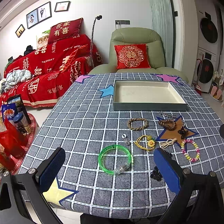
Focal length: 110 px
Estimate how far from the lens point (193, 83) is. Give it in inches. Just the number.
53
Estimate how far from the lens the red sofa throw near (47, 65) is. Give it in inches. Just the number.
60
Estimate how far from the lens point (165, 84) is. Give it in inches. Just the number.
20
Estimate how far from the lens point (160, 74) is. Give it in inches. Just the number.
27
Estimate how far from the lens point (100, 102) is. Give it in inches. Just the number.
17
Estimate how far from the lens point (19, 138) is. Give it in inches. Just the number.
18
How far away does point (101, 52) sit from the point where this was shot? Give it in inches. Just the number.
68
